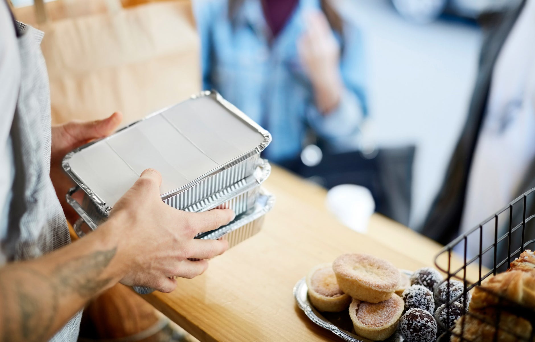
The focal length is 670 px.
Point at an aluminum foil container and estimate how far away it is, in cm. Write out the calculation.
Position in the image: (175, 151)
Endpoints: (67, 173), (268, 132)
Size in the image = sqrt((268 - 67)**2 + (173 - 132)**2) = 205 px
Physical size ~ 22.3 cm
Depth = focal length * physical size / size in the image = 670 * 22.3 / 205 = 72.9 cm
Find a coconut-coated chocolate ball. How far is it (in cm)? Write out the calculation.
Position in the image: (419, 298)
Endpoints: (403, 292), (434, 305)
Size in the image = sqrt((434 - 403)**2 + (305 - 292)**2) = 34 px
Physical size ~ 3.5 cm
Depth = focal length * physical size / size in the image = 670 * 3.5 / 34 = 69.0 cm
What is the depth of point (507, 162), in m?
1.08
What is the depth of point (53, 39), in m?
0.99
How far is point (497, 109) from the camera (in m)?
1.08
